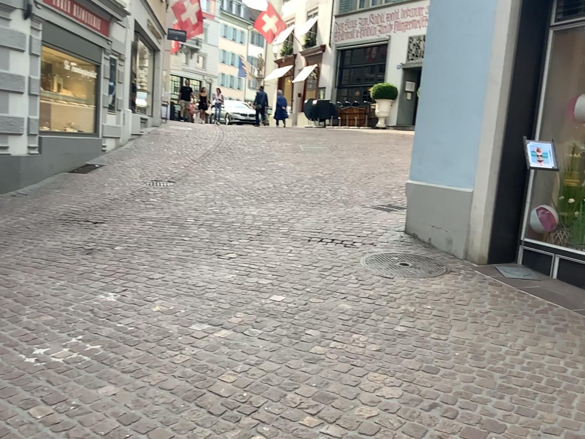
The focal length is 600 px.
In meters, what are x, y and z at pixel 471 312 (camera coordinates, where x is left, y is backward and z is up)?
(-1.24, -4.20, -0.65)

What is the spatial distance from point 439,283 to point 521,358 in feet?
4.79

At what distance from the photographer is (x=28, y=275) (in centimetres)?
485

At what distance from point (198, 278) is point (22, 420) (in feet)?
7.35

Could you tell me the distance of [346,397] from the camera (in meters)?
2.86

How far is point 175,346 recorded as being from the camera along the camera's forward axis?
11.4ft

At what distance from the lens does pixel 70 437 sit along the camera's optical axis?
2.49 meters

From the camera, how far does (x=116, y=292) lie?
4.45 meters

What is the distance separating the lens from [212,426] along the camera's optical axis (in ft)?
8.47

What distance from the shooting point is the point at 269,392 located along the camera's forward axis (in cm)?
291

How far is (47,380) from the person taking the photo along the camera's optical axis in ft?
9.92

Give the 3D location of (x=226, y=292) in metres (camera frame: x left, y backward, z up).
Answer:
(0.49, -4.46, -0.54)

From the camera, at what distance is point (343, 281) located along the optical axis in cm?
480

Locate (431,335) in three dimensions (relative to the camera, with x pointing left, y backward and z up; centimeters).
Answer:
(-86, -373, -71)
